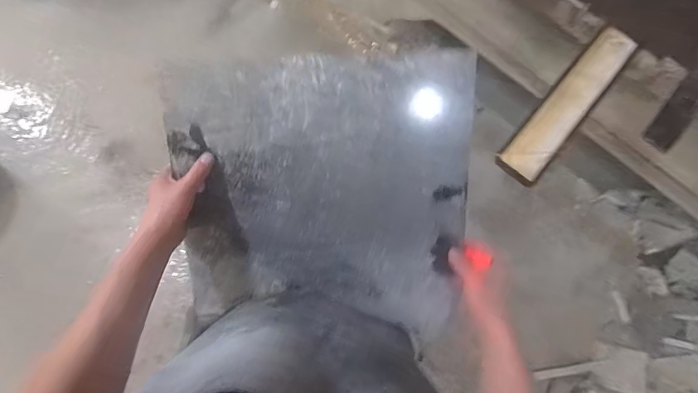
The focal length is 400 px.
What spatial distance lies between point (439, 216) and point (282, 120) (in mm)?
262

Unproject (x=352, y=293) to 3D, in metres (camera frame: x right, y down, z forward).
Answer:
(0.005, 0.150, 0.612)

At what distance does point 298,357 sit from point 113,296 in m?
0.263

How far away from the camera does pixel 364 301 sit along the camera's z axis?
0.618m

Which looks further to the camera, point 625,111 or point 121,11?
point 121,11

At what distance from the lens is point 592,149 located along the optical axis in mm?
1498

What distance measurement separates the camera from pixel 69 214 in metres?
1.554

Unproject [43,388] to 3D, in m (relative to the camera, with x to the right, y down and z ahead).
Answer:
(-0.309, 0.194, 0.400)

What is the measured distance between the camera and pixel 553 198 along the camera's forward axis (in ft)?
5.119

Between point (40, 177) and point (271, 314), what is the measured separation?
5.238ft

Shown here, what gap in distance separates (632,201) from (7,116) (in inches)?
99.39

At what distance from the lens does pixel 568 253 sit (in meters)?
1.421

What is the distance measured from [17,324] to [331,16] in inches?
71.53

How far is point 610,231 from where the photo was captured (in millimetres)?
1532

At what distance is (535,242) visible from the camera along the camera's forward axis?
4.915 ft

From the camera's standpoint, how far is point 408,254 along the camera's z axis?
1.964ft

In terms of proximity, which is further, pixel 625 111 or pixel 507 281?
pixel 507 281

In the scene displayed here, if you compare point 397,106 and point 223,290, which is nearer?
point 397,106

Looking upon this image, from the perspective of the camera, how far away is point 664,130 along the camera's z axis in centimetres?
78.4

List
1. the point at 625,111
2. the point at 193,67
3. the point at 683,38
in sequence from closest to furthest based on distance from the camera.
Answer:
1. the point at 193,67
2. the point at 683,38
3. the point at 625,111

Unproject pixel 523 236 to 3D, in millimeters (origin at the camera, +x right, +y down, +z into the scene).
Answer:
(677, 157, 1532)

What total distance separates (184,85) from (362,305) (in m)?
0.407

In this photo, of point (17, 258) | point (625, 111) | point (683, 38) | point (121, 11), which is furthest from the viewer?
point (121, 11)
